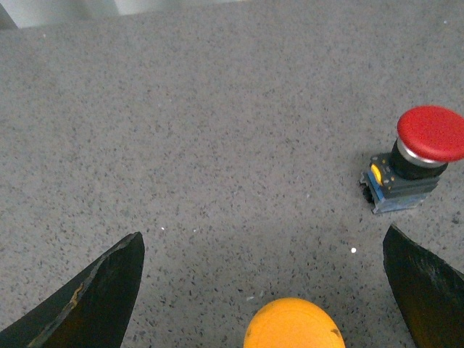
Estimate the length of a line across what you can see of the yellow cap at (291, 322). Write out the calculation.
Real size ~ 3.0 cm
Edge pixels: (250, 322), (334, 322)
Size in pixels = 334 - 250 = 84 px
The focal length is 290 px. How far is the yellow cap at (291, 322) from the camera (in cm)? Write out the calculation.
Distance = focal length * real size / size in pixels = 290 * 3.0 / 84 = 10.4 cm
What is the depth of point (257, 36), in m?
0.343
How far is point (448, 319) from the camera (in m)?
0.072
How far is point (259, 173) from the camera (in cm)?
23.4
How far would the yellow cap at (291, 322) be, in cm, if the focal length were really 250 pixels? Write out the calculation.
Distance = focal length * real size / size in pixels = 250 * 3.0 / 84 = 8.9 cm
